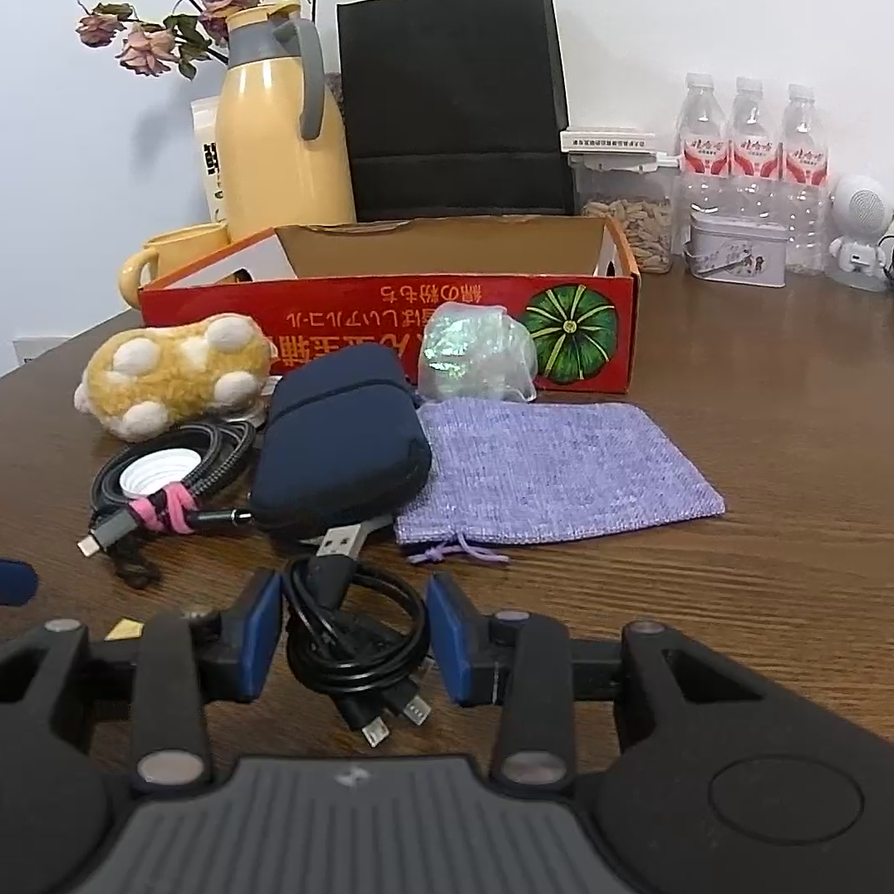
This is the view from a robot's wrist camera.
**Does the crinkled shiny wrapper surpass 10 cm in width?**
Nope.

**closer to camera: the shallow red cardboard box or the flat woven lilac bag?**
The flat woven lilac bag.

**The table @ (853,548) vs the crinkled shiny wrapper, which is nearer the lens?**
The table.

